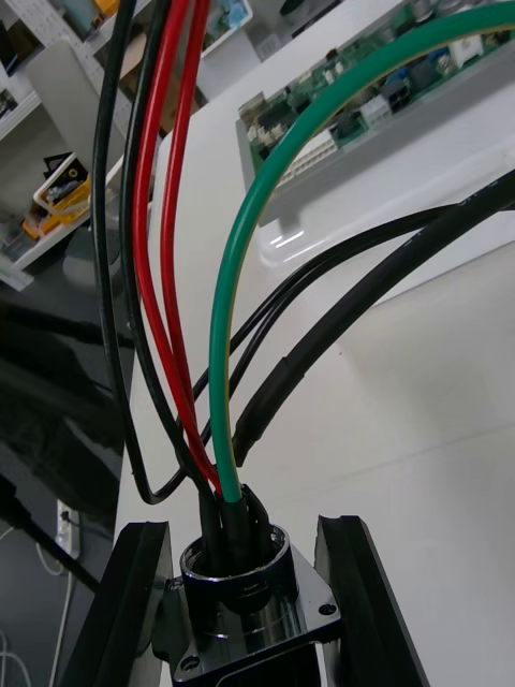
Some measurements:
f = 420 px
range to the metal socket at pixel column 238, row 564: 0.09 meters
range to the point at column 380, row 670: 0.06 meters
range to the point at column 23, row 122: 2.50 meters
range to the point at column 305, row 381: 0.38 meters
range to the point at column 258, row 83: 0.84 meters
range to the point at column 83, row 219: 2.57 meters
